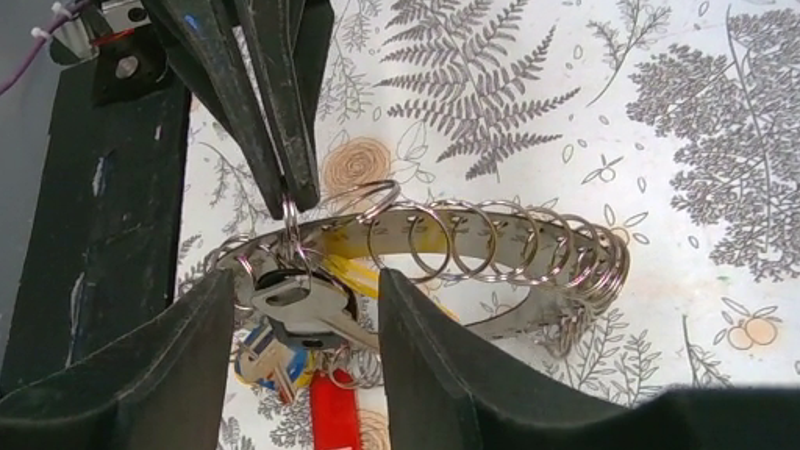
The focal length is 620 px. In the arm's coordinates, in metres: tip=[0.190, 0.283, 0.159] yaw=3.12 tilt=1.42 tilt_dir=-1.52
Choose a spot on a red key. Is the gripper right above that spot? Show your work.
Red key: pixel (332, 403)
Going straight down, the gripper lands at: (331, 307)
Gap right in the image ≈ -0.045 m
Gap up in the image ≈ 0.002 m
Image right, in the arm's axes = (cos(yaw), sin(yaw)) = (cos(3.12), sin(3.12)) = (-1.000, 0.022)
Image up, in the arm's axes = (-sin(yaw), cos(yaw)) = (-0.022, -1.000)
Move = gap right × image right + gap up × image up = -0.045 × (-1.000, 0.022) + 0.002 × (-0.022, -1.000) = (0.045, -0.003) m
Goal = tip + move = (0.190, 0.283) + (0.045, -0.003) = (0.235, 0.280) m
Length of the move = √(0.045² + (-0.003)²) = 0.045 m
Lined up (within 0.02 m)? 0.045 ≥ 0.02, so no
